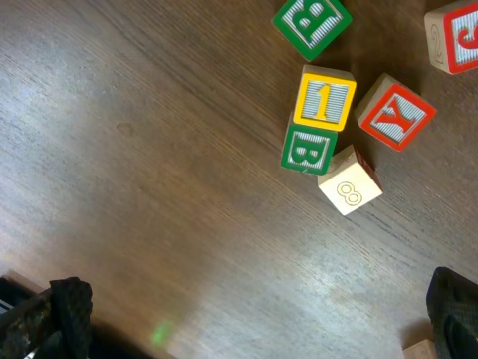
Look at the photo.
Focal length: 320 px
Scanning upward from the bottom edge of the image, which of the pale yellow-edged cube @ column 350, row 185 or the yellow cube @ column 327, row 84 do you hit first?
The pale yellow-edged cube

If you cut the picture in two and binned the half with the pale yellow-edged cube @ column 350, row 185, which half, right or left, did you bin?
Right

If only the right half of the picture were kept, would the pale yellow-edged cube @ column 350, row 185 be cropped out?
No

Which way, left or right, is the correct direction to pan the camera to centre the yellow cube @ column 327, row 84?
Right

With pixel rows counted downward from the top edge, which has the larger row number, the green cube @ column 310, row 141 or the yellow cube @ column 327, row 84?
The green cube

